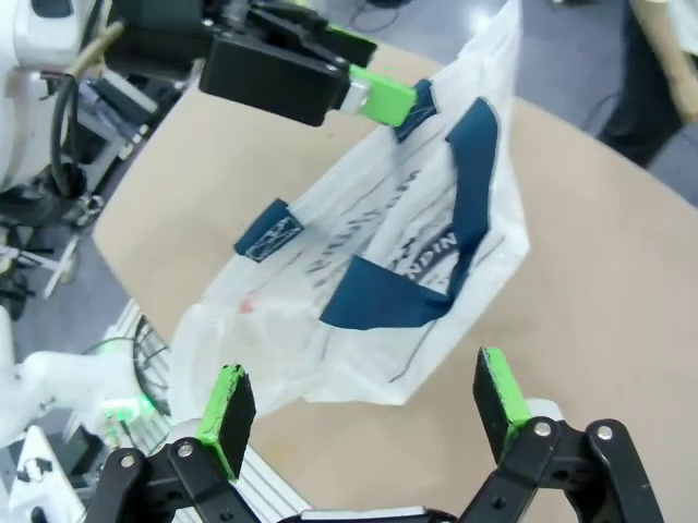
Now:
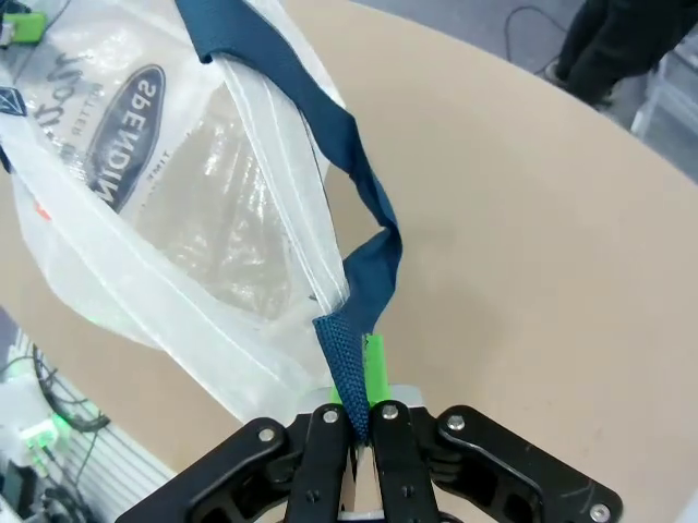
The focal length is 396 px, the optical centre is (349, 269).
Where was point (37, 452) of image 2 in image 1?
[113, 424]
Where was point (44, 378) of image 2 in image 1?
[139, 361]
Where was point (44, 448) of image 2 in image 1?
[121, 422]
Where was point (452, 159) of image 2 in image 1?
[548, 217]
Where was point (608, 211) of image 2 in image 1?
[672, 272]
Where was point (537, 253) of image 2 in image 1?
[609, 301]
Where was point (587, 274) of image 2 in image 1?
[650, 323]
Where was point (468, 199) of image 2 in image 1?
[558, 251]
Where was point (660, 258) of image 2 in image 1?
out of view
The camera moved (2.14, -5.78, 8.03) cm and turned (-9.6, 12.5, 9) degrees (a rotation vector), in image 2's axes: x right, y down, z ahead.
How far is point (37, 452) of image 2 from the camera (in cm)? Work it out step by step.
Same point in image 1: (113, 424)
Lens distortion: too large to triangulate
Depth: about 54.6 cm
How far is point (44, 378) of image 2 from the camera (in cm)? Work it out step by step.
Same point in image 1: (139, 361)
Lens distortion: too large to triangulate
Depth: about 60.1 cm
